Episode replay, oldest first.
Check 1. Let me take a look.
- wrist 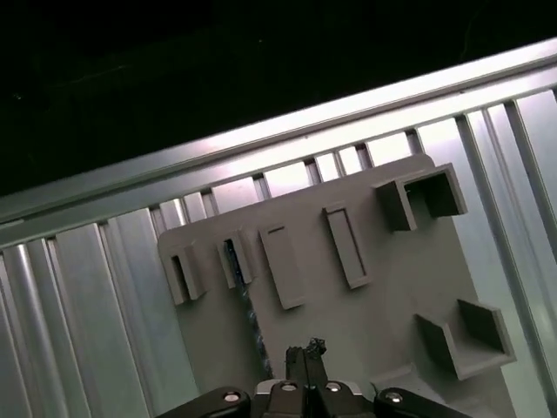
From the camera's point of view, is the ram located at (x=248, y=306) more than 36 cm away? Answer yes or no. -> no
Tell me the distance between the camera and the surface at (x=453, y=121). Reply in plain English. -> That's 25.8 cm.
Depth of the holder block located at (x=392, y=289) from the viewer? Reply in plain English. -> I'd estimate 24.4 cm.
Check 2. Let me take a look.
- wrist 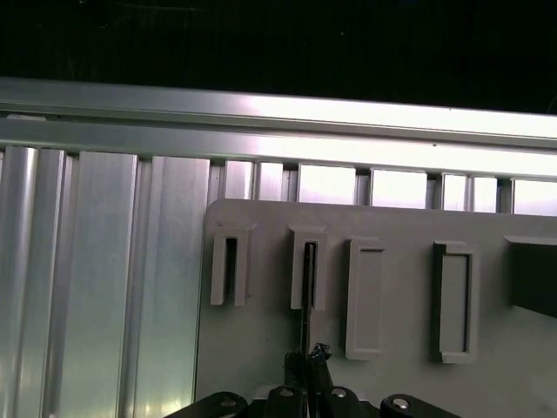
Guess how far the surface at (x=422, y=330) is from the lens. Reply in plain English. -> It's roughly 17.9 cm from the lens.
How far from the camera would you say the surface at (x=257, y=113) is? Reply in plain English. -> It's about 18.4 cm away.
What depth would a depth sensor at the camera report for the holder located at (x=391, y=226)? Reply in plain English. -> Around 18.0 cm.
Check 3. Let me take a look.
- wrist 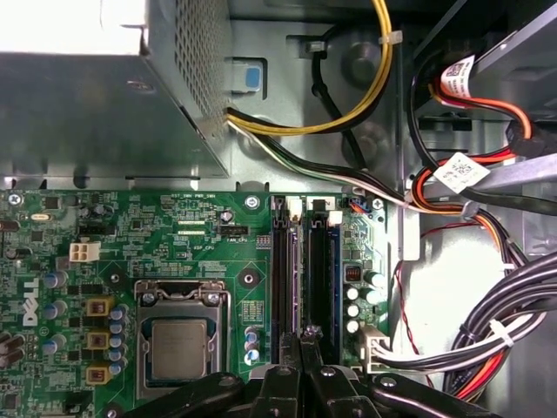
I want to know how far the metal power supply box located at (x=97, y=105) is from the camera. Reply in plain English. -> The camera is 8.1 cm from the metal power supply box located at (x=97, y=105).
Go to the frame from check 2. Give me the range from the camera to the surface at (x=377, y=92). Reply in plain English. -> Maybe 81.0 cm.
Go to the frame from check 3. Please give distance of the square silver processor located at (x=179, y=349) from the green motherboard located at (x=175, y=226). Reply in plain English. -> Around 6.8 cm, point to point.
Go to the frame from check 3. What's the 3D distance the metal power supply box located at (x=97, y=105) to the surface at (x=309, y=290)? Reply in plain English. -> They're about 14.1 cm apart.
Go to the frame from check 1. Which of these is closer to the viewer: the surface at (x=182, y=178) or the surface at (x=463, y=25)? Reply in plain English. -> It's the surface at (x=182, y=178).
